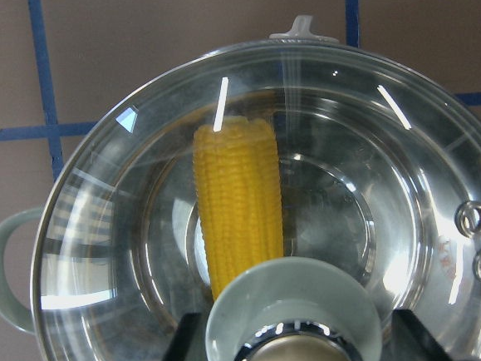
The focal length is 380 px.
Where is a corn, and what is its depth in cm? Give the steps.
Location: (236, 170)
Edges: (198, 210), (280, 201)
Apparent span = √((280 − 198)² + (210 − 201)²) = 82 px
Physical span ≈ 4.9 cm
Distance from the camera = focal length × physical span ÷ apparent span = 380 × 4.9 ÷ 82 = 22.7 cm
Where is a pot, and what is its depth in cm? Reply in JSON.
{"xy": [402, 193], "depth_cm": 24.1}
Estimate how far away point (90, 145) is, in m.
0.17
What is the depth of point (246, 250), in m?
0.22
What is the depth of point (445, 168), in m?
0.20
